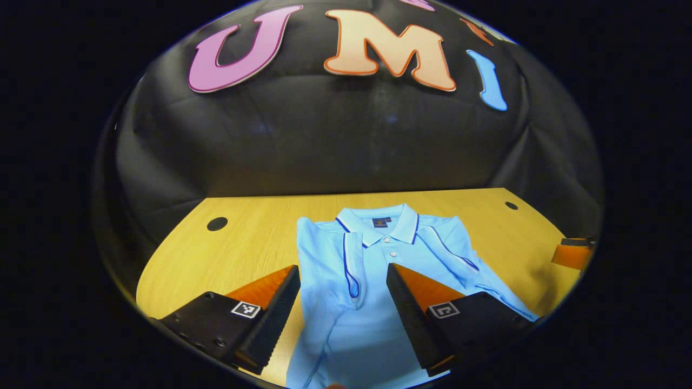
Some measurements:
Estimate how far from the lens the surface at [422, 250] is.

9.3 in

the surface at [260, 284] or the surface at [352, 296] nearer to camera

the surface at [260, 284]

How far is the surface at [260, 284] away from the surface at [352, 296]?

4.4 in

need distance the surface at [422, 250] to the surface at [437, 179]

11.1 in

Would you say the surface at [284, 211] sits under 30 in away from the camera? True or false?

true

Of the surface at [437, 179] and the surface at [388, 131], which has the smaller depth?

the surface at [388, 131]

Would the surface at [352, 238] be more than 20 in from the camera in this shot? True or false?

false

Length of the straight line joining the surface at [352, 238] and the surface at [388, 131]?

10.3 in

